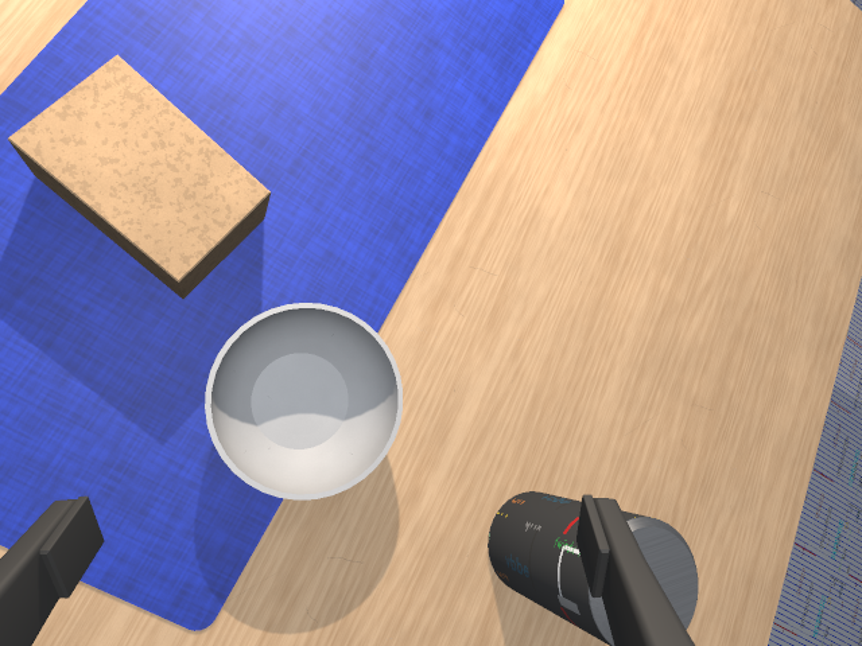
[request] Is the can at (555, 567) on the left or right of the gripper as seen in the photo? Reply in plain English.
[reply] To bring the tool in line with the can at (555, 567), nudge it right.
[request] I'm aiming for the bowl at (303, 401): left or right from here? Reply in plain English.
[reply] Aligning the TCP with the bowl at (303, 401) requires a shift to the left.
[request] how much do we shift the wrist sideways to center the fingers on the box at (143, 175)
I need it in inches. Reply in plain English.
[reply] The left/right gap between the gripper fingers and the box at (143, 175) measures 5.1 inches to the left.
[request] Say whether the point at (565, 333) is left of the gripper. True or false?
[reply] False.
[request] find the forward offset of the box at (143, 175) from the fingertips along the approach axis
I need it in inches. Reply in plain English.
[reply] The axial distance from the jaws to the box at (143, 175) is 8.3 inches.
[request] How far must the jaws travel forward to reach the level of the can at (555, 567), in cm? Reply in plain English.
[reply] The axial distance from the jaws to the can at (555, 567) is 12.1 centimetres.
